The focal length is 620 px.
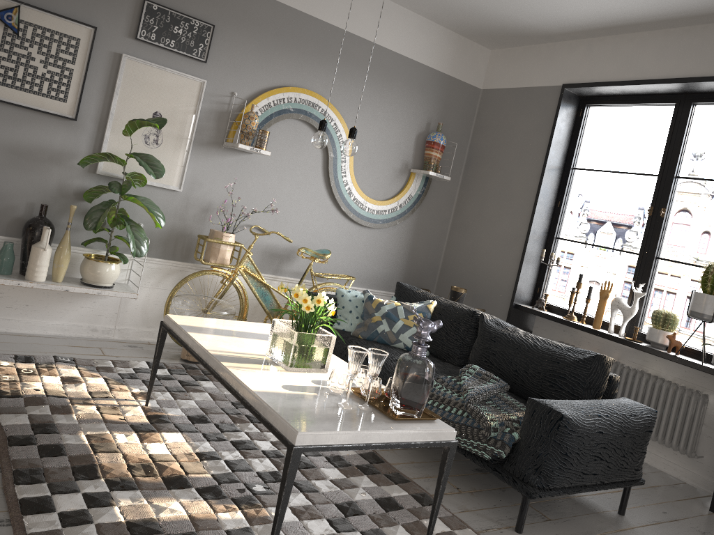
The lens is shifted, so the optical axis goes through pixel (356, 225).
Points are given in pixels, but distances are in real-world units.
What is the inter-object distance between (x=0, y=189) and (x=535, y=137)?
398cm

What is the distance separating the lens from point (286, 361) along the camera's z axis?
2.61 metres

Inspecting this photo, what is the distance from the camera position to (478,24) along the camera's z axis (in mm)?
5175

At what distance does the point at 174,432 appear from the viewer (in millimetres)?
2922

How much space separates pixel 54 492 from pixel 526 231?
12.9ft

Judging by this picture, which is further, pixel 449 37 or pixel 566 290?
pixel 566 290

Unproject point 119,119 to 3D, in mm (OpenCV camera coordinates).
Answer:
(-1563, -698, 4060)

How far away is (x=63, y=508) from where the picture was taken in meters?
2.10

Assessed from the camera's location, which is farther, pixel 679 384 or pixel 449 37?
pixel 449 37

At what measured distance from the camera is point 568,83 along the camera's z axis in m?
5.01

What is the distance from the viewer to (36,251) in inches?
144

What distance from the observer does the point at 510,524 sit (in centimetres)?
281

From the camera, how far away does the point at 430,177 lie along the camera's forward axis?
557 cm

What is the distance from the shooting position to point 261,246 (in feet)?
15.7

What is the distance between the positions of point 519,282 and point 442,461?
2.88 m

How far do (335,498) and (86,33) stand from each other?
10.2 feet

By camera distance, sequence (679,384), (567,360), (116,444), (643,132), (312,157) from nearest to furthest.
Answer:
(116,444), (567,360), (679,384), (312,157), (643,132)

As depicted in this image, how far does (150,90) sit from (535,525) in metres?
3.44

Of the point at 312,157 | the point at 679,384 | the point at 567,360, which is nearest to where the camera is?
the point at 567,360

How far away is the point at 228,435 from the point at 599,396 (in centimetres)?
195

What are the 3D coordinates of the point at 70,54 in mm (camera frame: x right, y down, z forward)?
(-1788, -1065, 3844)

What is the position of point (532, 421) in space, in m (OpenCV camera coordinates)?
(0.79, 0.89, 2.79)
